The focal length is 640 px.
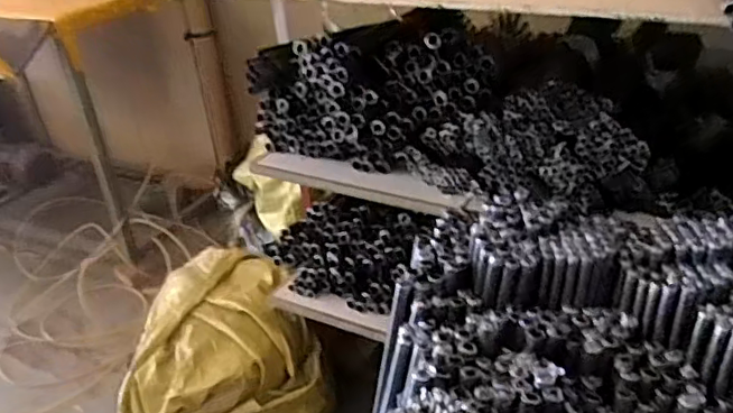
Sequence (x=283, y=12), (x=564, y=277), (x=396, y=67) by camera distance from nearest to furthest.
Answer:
1. (x=564, y=277)
2. (x=396, y=67)
3. (x=283, y=12)

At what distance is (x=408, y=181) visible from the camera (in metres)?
1.156

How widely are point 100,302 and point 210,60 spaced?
950 millimetres

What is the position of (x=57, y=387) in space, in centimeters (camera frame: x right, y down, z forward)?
(-90.5, 53.2, 185.7)

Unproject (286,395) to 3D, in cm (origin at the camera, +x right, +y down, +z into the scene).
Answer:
(-19.1, 45.2, 151.0)

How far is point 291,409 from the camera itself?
1.507m

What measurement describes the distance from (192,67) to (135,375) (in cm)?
129.8

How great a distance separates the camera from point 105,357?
6.613 ft

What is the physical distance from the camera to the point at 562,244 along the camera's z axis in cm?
90.7

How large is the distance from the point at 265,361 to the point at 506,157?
808mm

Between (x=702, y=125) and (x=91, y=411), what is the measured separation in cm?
167.3

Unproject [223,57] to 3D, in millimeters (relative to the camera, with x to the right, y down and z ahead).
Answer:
(-530, -549, 2377)

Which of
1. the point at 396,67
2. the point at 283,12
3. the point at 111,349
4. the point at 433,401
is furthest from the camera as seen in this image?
the point at 111,349

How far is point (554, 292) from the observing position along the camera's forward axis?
2.944 feet

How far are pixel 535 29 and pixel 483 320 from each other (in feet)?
2.972

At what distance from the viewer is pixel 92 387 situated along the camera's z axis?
1838mm

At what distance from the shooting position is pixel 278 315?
61.36 inches

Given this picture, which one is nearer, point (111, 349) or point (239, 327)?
point (239, 327)

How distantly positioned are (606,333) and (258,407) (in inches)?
36.19

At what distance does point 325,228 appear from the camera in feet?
4.475

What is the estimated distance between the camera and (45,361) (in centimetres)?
191.7

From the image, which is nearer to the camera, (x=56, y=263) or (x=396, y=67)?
(x=396, y=67)

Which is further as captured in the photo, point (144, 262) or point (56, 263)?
point (56, 263)
